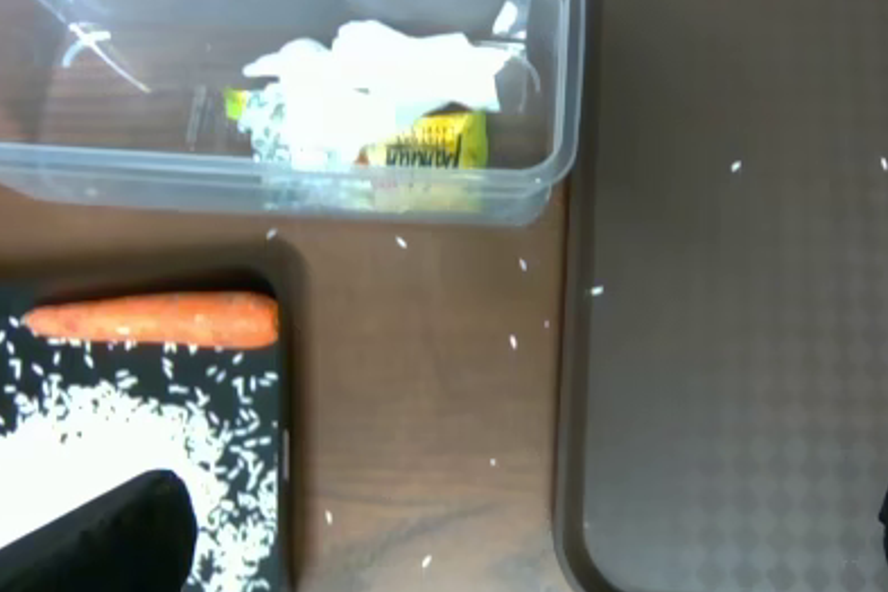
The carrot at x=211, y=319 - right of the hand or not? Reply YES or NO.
NO
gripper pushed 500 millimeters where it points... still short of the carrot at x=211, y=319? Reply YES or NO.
NO
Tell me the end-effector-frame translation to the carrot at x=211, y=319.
165 millimeters to the left, 117 millimeters down, 239 millimeters forward
